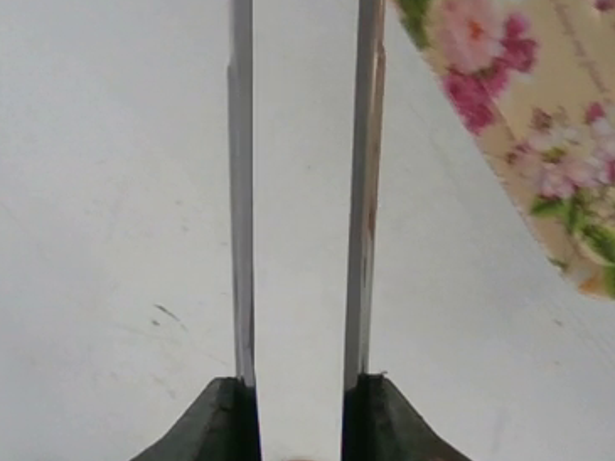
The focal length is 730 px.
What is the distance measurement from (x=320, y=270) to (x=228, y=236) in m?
0.059

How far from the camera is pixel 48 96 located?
17.26 inches

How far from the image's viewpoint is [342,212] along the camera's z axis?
380 mm

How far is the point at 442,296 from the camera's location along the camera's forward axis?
37.5 cm

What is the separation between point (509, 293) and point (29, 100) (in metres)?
0.302

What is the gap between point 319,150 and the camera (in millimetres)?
370

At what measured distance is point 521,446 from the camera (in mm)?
394

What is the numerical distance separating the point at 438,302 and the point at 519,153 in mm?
95

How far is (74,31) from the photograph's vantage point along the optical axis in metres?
0.406

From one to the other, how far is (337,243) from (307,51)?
0.330 feet

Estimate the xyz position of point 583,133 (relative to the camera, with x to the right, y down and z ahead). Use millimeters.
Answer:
(114, -39, 304)

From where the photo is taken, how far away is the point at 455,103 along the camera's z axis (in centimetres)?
30.9

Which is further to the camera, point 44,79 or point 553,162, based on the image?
point 44,79

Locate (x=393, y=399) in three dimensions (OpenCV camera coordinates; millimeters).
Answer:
(15, 29, 123)

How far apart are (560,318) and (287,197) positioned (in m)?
0.152

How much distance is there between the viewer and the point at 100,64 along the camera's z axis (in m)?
0.409

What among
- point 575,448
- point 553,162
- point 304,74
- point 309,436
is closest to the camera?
point 553,162

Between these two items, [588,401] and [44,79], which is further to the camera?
[44,79]

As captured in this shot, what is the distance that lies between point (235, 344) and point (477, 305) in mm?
165

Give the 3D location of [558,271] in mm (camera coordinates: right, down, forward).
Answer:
(118, 20, 339)

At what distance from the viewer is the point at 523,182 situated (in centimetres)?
31.8

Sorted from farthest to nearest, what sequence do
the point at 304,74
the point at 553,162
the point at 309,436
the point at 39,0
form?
the point at 309,436 > the point at 39,0 > the point at 304,74 > the point at 553,162

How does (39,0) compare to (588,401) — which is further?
(39,0)
